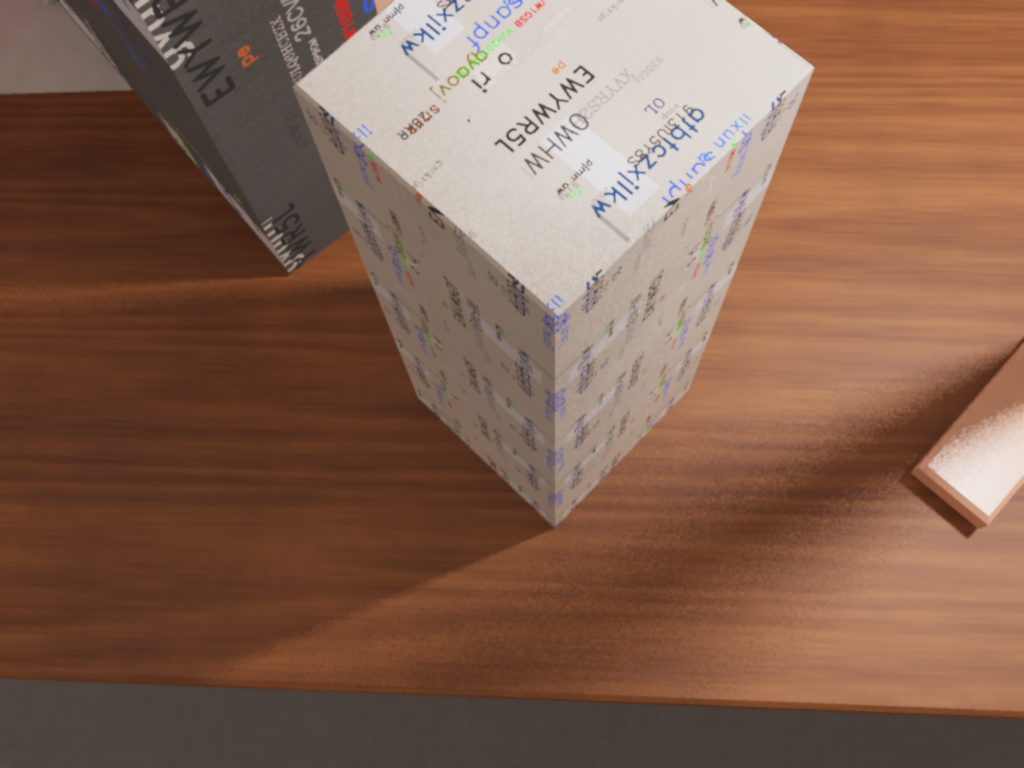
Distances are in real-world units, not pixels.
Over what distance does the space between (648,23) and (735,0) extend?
0.885 feet

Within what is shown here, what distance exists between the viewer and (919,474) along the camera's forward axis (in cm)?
37.9

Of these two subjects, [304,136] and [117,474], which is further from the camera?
[117,474]

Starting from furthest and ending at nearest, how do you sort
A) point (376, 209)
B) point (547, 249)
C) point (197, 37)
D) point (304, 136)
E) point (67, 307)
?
point (67, 307)
point (304, 136)
point (197, 37)
point (376, 209)
point (547, 249)

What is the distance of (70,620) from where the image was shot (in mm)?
382

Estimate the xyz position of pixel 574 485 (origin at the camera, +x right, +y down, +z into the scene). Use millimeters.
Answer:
(20, 33, 349)

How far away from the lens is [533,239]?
0.20 meters

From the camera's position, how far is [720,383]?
0.40 meters

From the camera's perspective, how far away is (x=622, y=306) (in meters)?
0.22

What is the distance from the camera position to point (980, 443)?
376mm

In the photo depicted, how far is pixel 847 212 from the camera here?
42.0 cm

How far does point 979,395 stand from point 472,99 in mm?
259

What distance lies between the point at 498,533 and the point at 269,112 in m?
0.17

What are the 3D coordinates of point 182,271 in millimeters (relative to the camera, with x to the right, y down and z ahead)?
(-131, -45, 423)

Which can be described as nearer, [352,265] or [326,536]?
[326,536]

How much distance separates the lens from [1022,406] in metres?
0.38

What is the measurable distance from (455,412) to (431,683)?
9.6cm

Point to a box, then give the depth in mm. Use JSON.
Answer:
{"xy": [552, 208], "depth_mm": 198}
